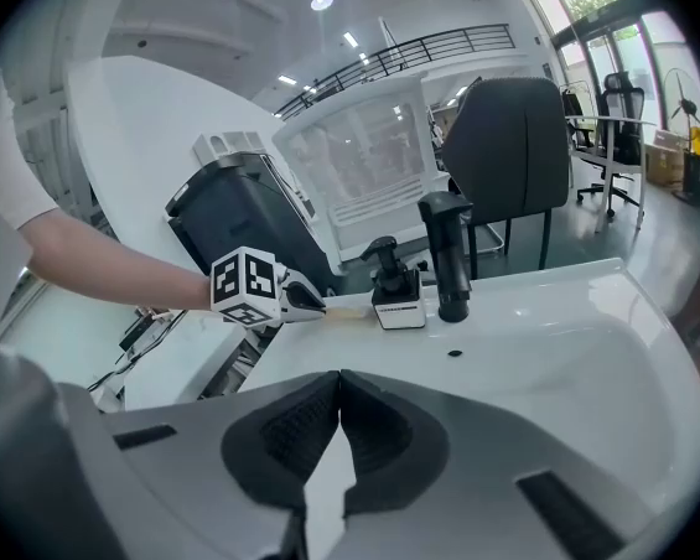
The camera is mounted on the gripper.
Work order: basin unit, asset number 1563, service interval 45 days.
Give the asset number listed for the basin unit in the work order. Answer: The asset number of the basin unit is 1563.
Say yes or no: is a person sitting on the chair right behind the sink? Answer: No, that chair is empty.
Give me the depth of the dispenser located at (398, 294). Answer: Approx. 25.0 cm
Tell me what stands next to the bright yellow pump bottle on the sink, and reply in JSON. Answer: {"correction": "the pump bottle on the sink is black with a white label, not bright yellow", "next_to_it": "a black tap"}
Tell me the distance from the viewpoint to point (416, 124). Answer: Approx. 43.3 cm
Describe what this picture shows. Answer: A wide-angle view over a gripper's dark jaws shows a white sink with a black tap and pump bottle, a person's arm reaching in with another gripper bearing a marker cube, and chairs in a bright workspace behind.
